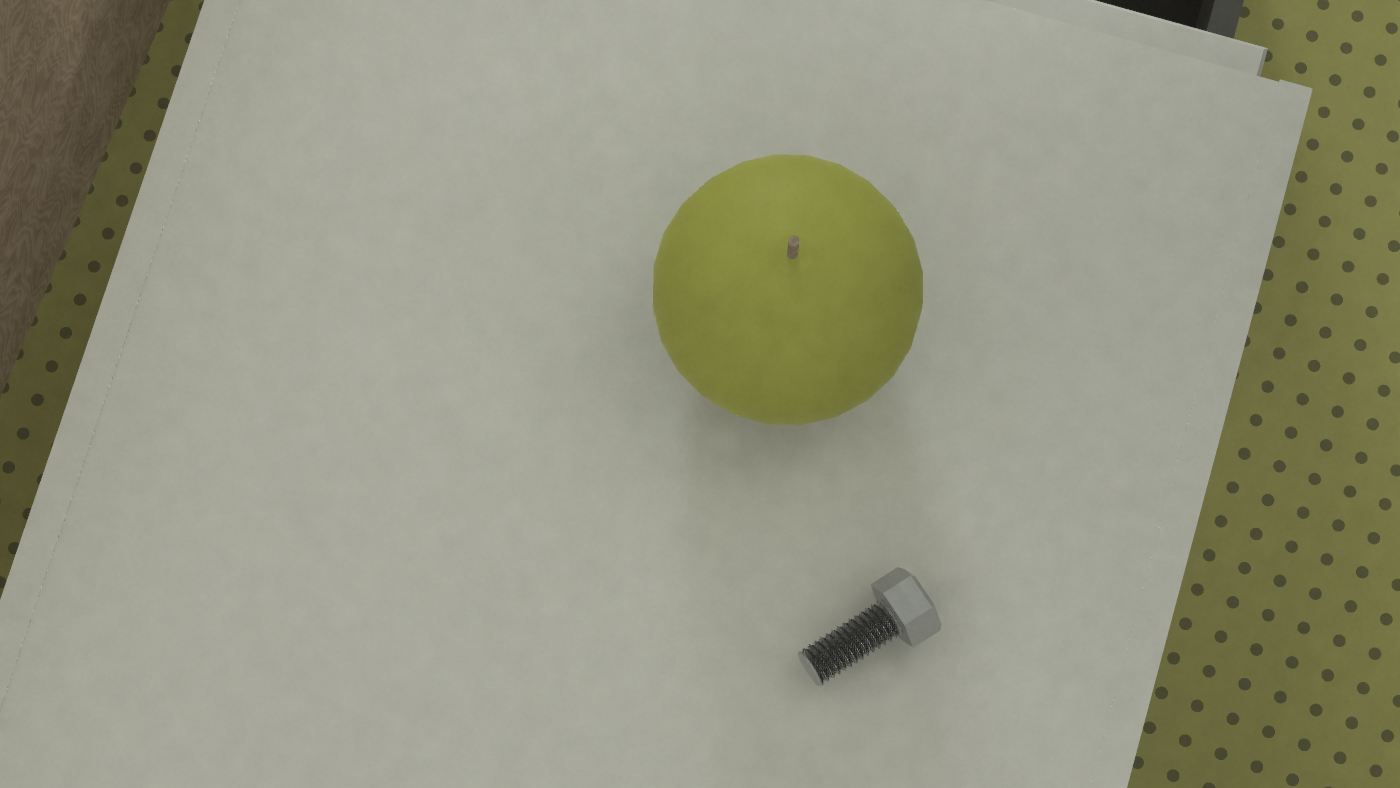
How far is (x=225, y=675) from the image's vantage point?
0.99 m

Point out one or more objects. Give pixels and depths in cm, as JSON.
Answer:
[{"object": "bolt", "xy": [875, 626], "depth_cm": 98.5}]

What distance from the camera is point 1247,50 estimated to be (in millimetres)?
1047

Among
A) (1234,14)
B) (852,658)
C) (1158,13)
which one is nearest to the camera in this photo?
(852,658)

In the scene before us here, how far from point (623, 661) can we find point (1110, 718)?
11.5 centimetres

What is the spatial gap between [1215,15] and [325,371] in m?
0.33

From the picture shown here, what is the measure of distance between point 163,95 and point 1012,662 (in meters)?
0.42

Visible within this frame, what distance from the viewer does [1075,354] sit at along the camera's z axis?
1015mm

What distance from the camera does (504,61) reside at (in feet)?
3.39

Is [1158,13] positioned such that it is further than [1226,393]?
Yes

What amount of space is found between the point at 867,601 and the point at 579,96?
0.468ft

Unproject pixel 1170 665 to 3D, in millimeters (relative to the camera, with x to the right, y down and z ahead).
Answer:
(141, 81, 1268)

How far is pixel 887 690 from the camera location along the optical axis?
0.99m

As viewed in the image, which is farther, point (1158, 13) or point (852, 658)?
point (1158, 13)

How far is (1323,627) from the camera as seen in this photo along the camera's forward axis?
4.174 feet

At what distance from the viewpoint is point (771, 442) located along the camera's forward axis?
3.309 ft

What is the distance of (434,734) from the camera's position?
0.99 meters

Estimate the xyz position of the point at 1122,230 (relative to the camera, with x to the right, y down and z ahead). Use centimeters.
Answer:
(10.2, -3.9, 102.4)
